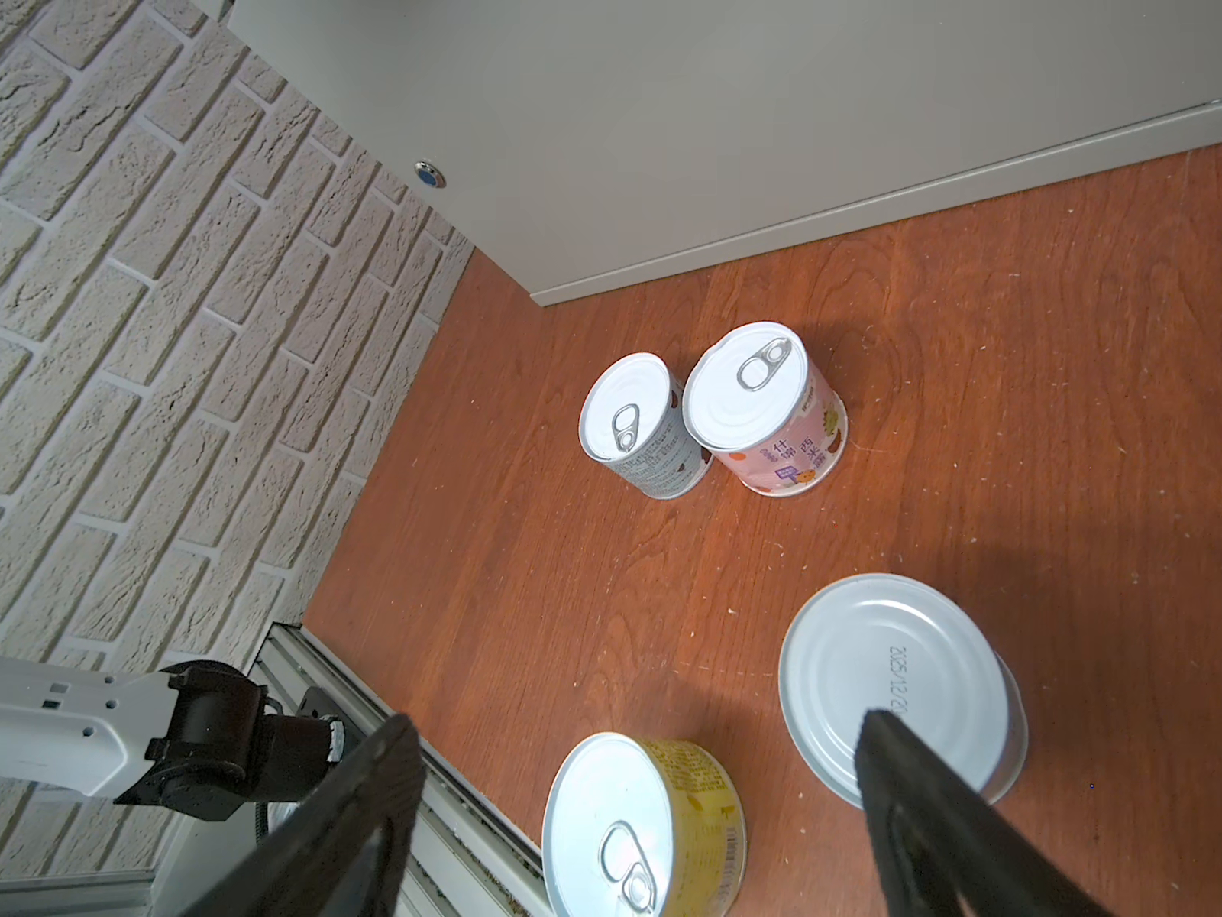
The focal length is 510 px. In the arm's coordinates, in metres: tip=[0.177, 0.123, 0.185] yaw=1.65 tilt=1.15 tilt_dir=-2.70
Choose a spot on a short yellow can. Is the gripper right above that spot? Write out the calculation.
Short yellow can: at (644, 810)
Where the gripper would land: (899, 767)
Offset right in the picture ~ -0.091 m
Offset up in the picture ~ -0.014 m
Picture right, in the arm's axes = (cos(yaw), sin(yaw)) = (cos(1.65), sin(1.65)) = (-0.079, 0.997)
Picture up, in the arm's axes = (-sin(yaw), cos(yaw)) = (-0.997, -0.079)
Move = offset right * picture right + offset up * picture up = -0.091 * (-0.079, 0.997) + (-0.014) * (-0.997, -0.079) = (0.021, -0.090) m
New position = tip + move = (0.177, 0.123) + (0.021, -0.090) = (0.198, 0.033) m
Length of the move = sqrt(0.021**2 + (-0.090)**2) = 0.092 m
Lined up (within 0.02 m)? 0.092 >= 0.02, so no
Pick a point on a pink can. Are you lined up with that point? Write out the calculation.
Pink can: at (761, 406)
Where the gripper would land: (899, 767)
Offset right in the picture ~ -0.014 m
Offset up in the picture ~ 0.152 m
Picture right, in the arm's axes = (cos(yaw), sin(yaw)) = (cos(1.65), sin(1.65)) = (-0.079, 0.997)
Picture up, in the arm's axes = (-sin(yaw), cos(yaw)) = (-0.997, -0.079)
Move = offset right * picture right + offset up * picture up = -0.014 * (-0.079, 0.997) + 0.152 * (-0.997, -0.079) = (-0.150, -0.026) m
New position = tip + move = (0.177, 0.123) + (-0.150, -0.026) = (0.027, 0.097) m
Length of the move = sqrt((-0.150)**2 + (-0.026)**2) = 0.152 m
Lined up (within 0.02 m)? 0.152 >= 0.02, so no
